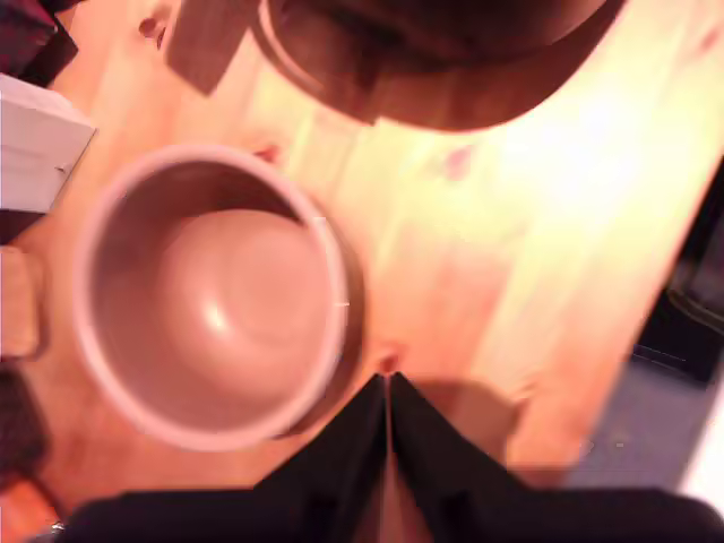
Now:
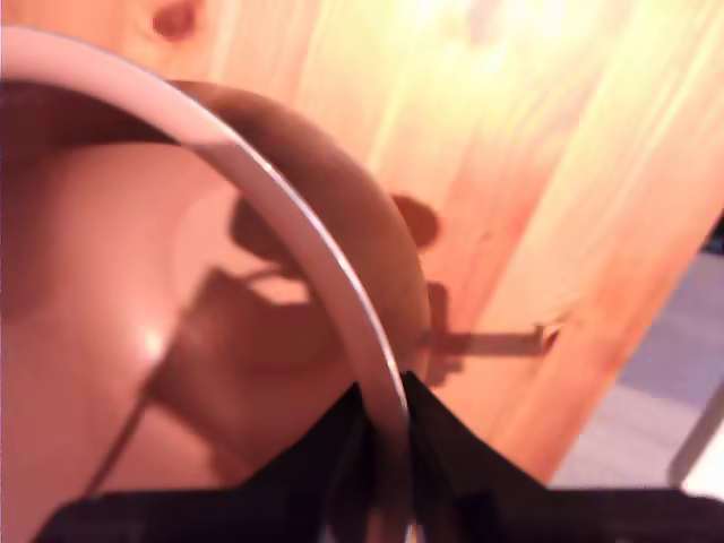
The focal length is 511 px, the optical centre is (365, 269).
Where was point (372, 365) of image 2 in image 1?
moved
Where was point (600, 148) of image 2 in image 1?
[544, 255]
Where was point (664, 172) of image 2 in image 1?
[596, 276]
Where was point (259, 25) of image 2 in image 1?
[312, 163]
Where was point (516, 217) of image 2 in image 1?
[483, 304]
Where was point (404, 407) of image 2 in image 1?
on the gripper
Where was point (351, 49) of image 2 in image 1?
[370, 179]
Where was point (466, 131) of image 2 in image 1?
[446, 237]
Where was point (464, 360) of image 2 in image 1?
hidden
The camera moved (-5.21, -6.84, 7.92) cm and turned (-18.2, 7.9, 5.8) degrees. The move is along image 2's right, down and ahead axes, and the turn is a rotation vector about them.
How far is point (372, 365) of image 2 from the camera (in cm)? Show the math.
Match in image 1: it moved, so can't triangulate
Estimated depth: about 10.1 cm
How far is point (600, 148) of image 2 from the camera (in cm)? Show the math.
Match in image 1: (544, 255)
Lens distortion: small
With the camera's turn undone = (544, 255) rotated by (18.2, -7.9, -5.8) degrees = (466, 74)
Shift in x = 466 - 600 = -134 px
Pixels from centre = 466 - 365 = 101 px
Depth = (focal length * move right - pixels from centre * move ahead) / shift = (511 * (-5.21) - 101 * 7.92) / (-134) = (-2662.31 - 799.92) / (-134) = -3462.23 / (-134) = 25.8 cm
